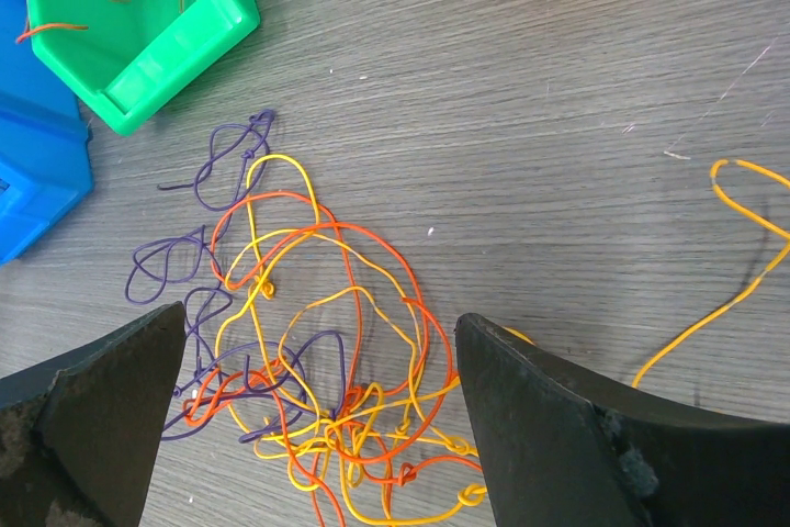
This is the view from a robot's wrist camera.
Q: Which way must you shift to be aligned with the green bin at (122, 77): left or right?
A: left
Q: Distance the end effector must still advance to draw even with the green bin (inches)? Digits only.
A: 7.3
